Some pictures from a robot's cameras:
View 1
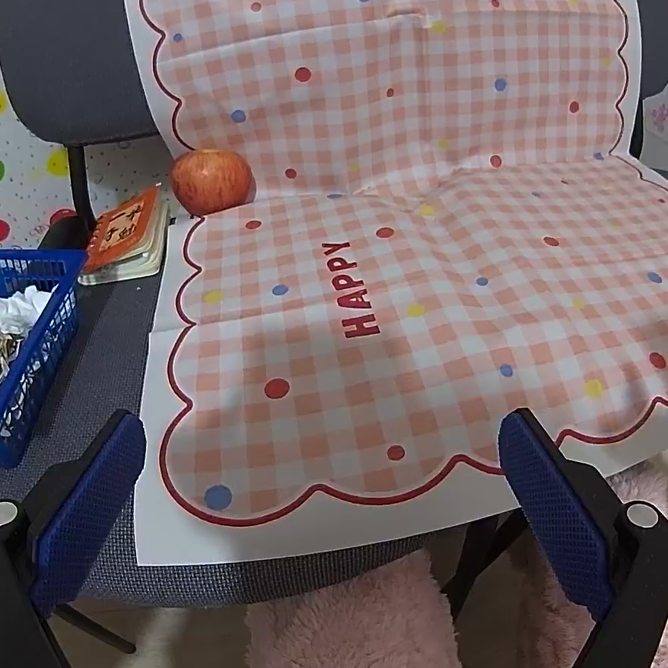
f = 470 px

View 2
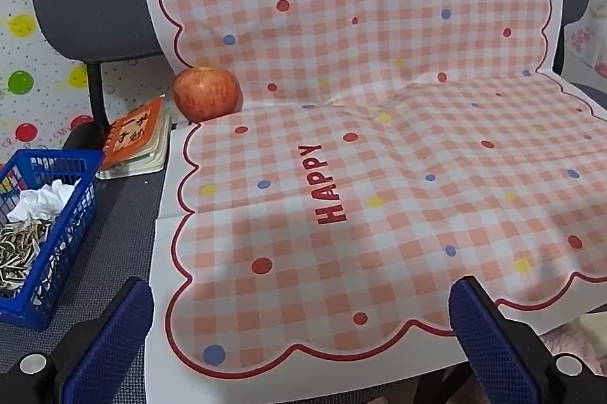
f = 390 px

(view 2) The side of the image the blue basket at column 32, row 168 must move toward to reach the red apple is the right.
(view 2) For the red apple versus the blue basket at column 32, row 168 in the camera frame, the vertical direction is up.
